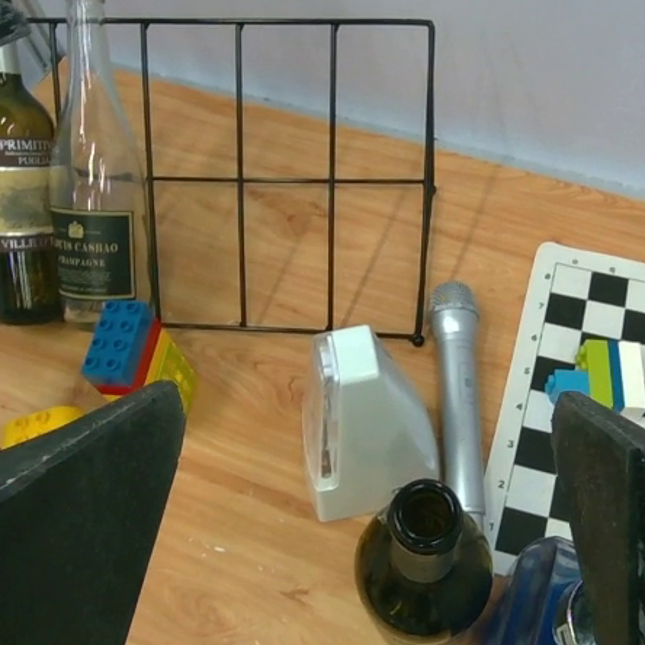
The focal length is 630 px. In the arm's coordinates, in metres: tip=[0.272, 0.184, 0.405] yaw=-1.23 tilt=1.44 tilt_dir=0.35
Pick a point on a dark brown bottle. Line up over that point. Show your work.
Dark brown bottle: pixel (423, 549)
Going straight down, the gripper lands at: (385, 514)
Gap right in the picture ≈ 0.014 m
Gap up in the picture ≈ -0.014 m
Picture right, in the arm's axes = (cos(yaw), sin(yaw)) = (cos(-1.23), sin(-1.23)) = (0.334, -0.942)
Picture up, in the arm's axes = (-sin(yaw), cos(yaw)) = (0.942, 0.334)
Move = gap right × picture right + gap up × picture up = 0.014 × (0.334, -0.942) + (-0.014) × (0.942, 0.334) = (-0.009, -0.018) m
Goal = tip + move = (0.272, 0.184) + (-0.009, -0.018) = (0.263, 0.166) m
Distance to move = √((-0.009)² + (-0.018)²) = 0.02012 m
Lined up before moving (within 0.02 m)? 0.02012 ≥ 0.02, so no
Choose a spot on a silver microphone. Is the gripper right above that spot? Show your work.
Silver microphone: pixel (452, 304)
Going straight down, the gripper lands at: (385, 514)
Gap right in the picture ≈ 0.049 m
Gap up in the picture ≈ 0.254 m
Picture right, in the arm's axes = (cos(yaw), sin(yaw)) = (cos(-1.23), sin(-1.23)) = (0.334, -0.942)
Picture up, in the arm's axes = (-sin(yaw), cos(yaw)) = (0.942, 0.334)
Move = gap right × picture right + gap up × picture up = 0.049 × (0.334, -0.942) + 0.254 × (0.942, 0.334) = (0.256, 0.039) m
Goal = tip + move = (0.272, 0.184) + (0.256, 0.039) = (0.528, 0.223) m
Distance to move = √(0.256² + 0.039²) = 0.259 m
Lined up (within 0.02 m)? 0.259 ≥ 0.02, so no
